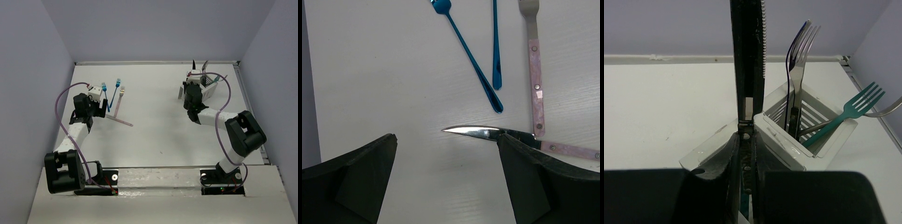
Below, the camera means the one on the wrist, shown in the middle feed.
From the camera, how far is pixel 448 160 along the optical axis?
240 mm

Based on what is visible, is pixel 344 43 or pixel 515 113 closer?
pixel 515 113

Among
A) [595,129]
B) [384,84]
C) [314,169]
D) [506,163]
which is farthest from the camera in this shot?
[384,84]

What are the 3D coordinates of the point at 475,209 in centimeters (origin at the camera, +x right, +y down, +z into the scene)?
(3.0, 11.8, 22.6)

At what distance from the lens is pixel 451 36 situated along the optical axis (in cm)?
25.8

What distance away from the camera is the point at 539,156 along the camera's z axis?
3.68 inches

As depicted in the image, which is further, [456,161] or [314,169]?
[456,161]

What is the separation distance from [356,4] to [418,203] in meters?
0.31

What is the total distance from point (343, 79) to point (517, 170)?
0.28 metres

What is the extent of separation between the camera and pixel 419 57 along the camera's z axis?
0.27 meters

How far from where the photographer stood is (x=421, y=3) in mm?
274

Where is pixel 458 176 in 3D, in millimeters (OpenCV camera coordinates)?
(10, 80, 234)

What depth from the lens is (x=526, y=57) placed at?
23.4cm

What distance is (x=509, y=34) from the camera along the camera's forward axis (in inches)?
9.49

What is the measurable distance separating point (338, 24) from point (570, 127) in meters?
0.36

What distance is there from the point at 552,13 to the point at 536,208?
0.24m

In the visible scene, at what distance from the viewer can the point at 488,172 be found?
22.7 cm

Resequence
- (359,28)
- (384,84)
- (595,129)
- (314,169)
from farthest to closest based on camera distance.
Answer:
(359,28) > (384,84) > (595,129) > (314,169)

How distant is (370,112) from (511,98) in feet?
0.64

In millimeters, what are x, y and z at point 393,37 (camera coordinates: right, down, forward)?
(-84, -108, 278)

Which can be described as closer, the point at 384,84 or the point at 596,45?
the point at 596,45

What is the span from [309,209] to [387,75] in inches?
9.07

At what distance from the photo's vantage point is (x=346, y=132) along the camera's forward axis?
277mm
